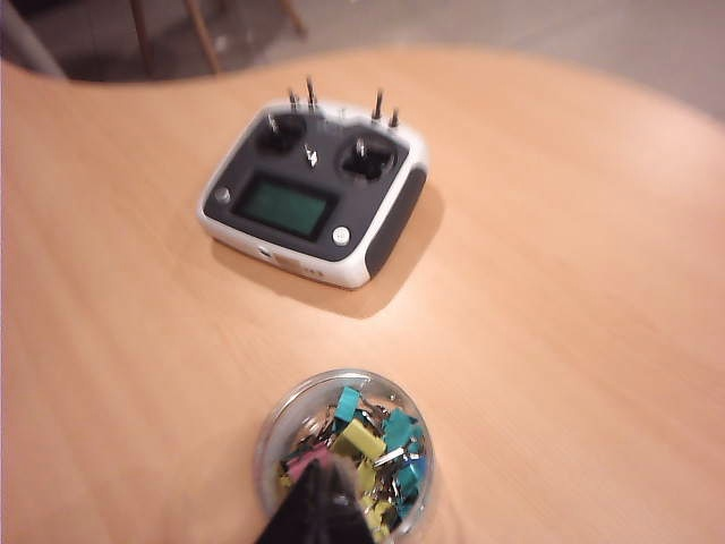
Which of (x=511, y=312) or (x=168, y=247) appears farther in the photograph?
(x=168, y=247)

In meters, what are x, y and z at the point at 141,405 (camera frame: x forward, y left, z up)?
(0.382, 0.168, -0.099)

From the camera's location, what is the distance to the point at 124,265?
18.31 inches

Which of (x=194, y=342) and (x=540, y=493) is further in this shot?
(x=194, y=342)

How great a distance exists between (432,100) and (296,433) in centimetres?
35.6

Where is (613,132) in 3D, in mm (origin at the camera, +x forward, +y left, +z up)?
(458, -216, 122)

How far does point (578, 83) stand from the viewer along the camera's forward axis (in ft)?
1.648

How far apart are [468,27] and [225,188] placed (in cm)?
176.4

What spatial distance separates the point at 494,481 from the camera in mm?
313

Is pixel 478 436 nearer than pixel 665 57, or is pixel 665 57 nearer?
pixel 478 436

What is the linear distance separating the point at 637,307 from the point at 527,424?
4.58 inches

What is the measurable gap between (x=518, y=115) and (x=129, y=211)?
38.6 centimetres

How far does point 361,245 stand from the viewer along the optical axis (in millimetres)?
380

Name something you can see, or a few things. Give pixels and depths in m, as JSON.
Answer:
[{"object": "white-and-black remote controller", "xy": [318, 193], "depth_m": 0.408}, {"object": "jar", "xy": [346, 455], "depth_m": 0.307}, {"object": "coloured clips", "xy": [374, 435], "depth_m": 0.309}]

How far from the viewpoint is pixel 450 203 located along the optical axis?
17.45 inches

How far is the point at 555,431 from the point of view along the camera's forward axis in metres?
0.322

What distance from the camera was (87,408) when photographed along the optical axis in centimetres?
38.9

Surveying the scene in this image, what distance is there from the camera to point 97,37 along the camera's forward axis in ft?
7.303
